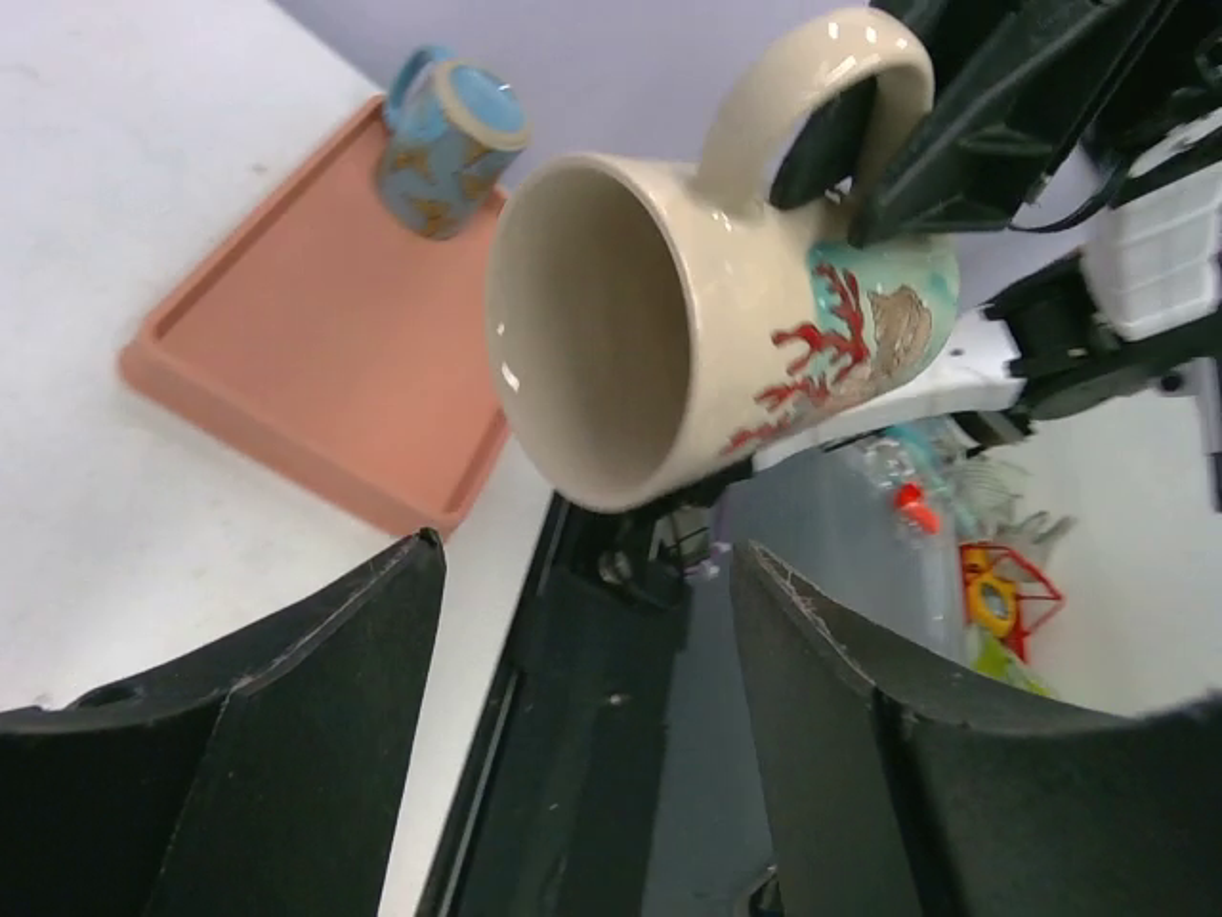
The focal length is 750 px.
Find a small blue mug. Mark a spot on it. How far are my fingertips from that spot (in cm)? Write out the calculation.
Where the fingertips would meet: pixel (581, 553), depth ≈ 14.9 cm
Small blue mug: pixel (443, 132), depth ≈ 53.8 cm
Ahead = object depth - fingertip depth = 53.8 - 14.9 = 38.9 cm
Right of the fingertips ≈ -11.3 cm
Down from the fingertips ≈ -25.8 cm
Total distance = √(ahead² + right² + down²) = √(38.9² + (-11.3)² + (-25.8)²) = 48.0 cm
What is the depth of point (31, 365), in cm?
41.0
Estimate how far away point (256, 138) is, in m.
0.572
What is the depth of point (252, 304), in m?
0.494
